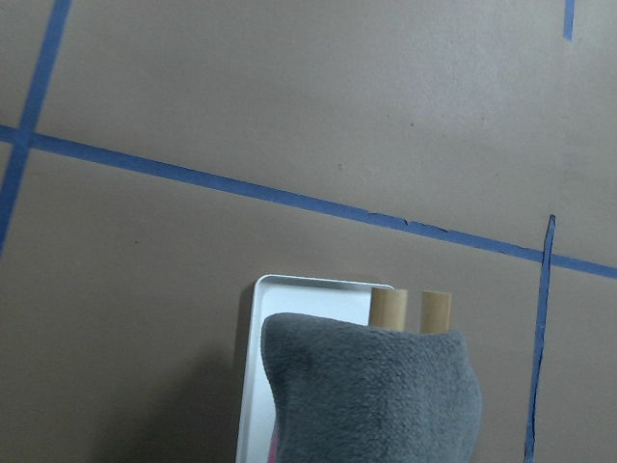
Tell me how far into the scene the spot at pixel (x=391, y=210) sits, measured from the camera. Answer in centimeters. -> 34.5 cm, roughly.
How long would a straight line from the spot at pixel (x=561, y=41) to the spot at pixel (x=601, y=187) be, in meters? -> Roughly 0.138 m.
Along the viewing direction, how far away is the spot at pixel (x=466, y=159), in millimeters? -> 369 mm or so.
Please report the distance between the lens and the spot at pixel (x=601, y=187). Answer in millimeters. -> Estimated at 407 mm.
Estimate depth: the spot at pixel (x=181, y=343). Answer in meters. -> It's about 0.294 m away.
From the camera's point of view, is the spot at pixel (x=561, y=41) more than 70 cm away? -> Nope.
